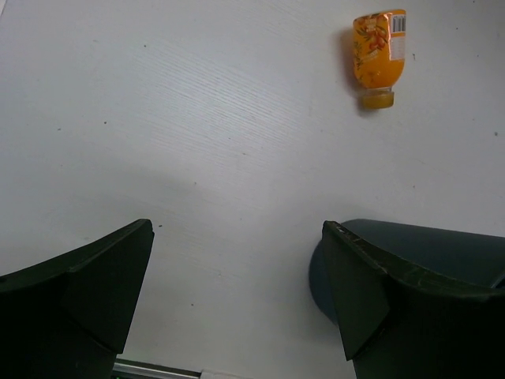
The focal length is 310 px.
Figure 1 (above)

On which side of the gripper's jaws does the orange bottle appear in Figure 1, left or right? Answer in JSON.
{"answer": "right"}
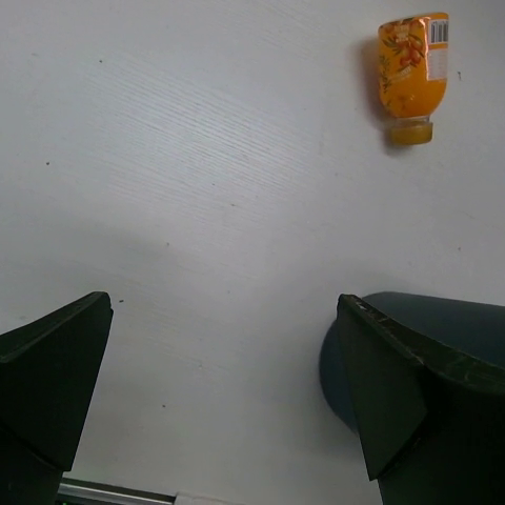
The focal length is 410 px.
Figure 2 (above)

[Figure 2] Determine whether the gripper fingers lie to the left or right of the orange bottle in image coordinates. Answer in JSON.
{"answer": "left"}
